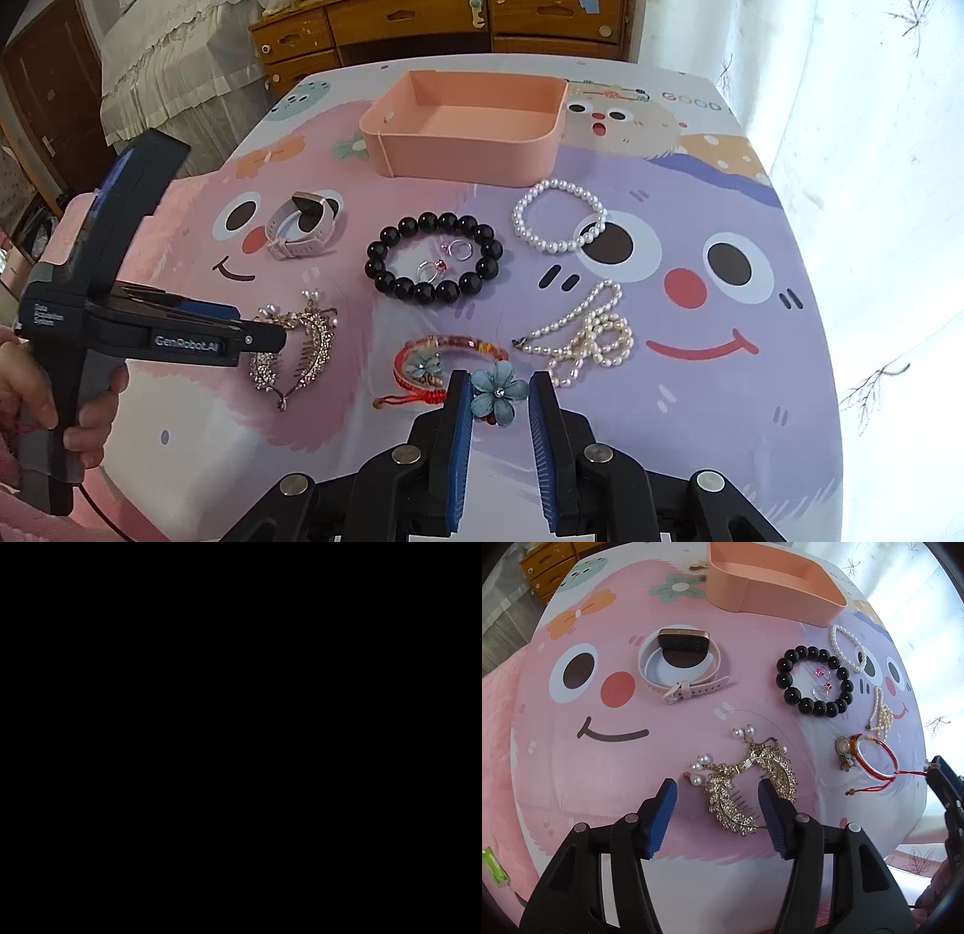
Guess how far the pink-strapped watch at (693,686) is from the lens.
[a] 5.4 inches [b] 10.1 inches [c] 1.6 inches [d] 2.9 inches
a
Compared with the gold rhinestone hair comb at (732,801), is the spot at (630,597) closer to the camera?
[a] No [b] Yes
a
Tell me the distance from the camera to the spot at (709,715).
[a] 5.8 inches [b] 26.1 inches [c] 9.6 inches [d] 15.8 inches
a
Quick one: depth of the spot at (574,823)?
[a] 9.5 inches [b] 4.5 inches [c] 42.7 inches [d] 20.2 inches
b
